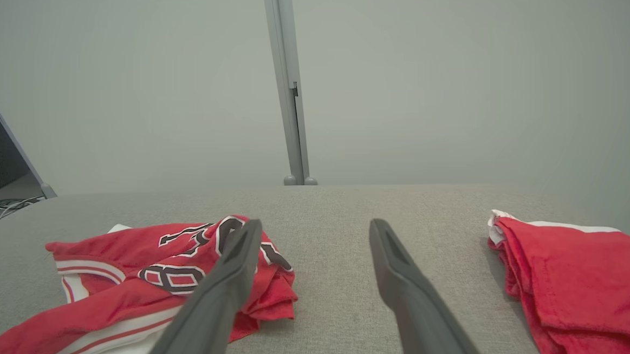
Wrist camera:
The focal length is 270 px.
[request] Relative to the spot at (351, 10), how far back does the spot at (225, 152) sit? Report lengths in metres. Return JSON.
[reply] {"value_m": 0.217}
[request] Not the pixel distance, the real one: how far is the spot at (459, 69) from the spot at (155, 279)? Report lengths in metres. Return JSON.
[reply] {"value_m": 0.684}
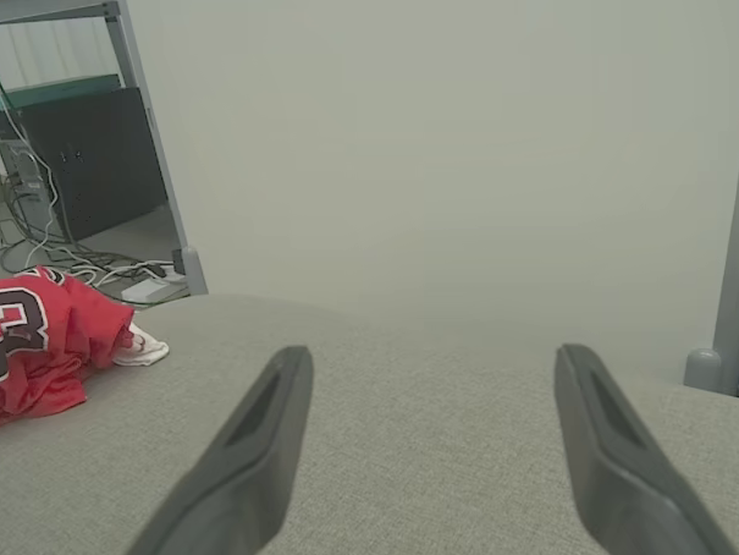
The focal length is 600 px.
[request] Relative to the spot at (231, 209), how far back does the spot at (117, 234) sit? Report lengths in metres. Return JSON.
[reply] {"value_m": 1.306}
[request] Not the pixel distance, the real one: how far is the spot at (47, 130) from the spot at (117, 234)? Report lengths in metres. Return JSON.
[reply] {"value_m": 0.473}
